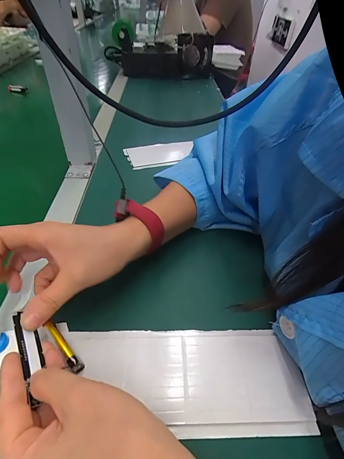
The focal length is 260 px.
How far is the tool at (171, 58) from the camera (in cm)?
82.0
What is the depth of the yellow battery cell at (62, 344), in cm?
21.3
